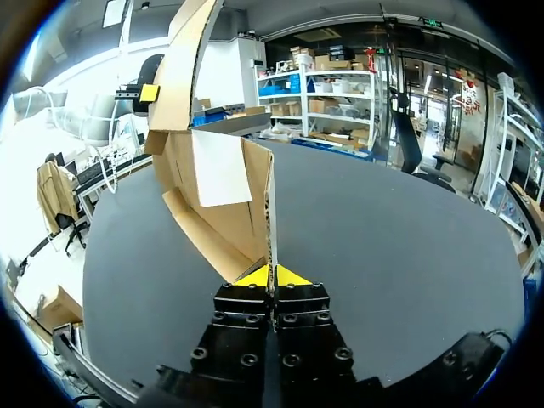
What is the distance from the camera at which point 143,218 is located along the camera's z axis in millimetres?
286

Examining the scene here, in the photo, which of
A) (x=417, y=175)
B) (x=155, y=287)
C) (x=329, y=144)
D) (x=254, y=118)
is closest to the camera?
(x=155, y=287)

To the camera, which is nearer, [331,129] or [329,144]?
[329,144]

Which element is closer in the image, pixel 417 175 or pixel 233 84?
pixel 417 175

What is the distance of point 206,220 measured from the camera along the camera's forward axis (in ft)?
0.851

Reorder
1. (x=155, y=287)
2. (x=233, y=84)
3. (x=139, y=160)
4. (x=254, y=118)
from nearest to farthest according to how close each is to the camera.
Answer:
1. (x=155, y=287)
2. (x=139, y=160)
3. (x=254, y=118)
4. (x=233, y=84)

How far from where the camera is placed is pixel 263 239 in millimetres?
156

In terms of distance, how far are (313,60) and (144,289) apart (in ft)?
10.461

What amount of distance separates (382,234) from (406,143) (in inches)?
47.18

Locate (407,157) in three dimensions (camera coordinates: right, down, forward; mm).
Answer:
(943, -329, 974)

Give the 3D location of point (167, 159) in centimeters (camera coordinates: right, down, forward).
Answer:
(-18.3, -7.8, 26.4)

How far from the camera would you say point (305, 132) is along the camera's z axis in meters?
2.805

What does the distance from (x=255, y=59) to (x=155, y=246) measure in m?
4.078

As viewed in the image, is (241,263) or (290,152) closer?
(241,263)

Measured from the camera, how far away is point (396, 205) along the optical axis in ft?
0.878

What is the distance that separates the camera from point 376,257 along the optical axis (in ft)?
0.596

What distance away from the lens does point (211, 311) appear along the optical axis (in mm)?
142

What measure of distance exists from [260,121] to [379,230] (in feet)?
7.800

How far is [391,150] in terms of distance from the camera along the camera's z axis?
1.980 m

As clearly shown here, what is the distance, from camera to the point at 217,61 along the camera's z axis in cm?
259.9

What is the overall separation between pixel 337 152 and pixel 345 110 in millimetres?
728

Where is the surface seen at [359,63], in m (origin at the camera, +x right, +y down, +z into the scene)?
(1.123, -1.839, 1.587)

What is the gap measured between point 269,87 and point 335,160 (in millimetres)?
3263
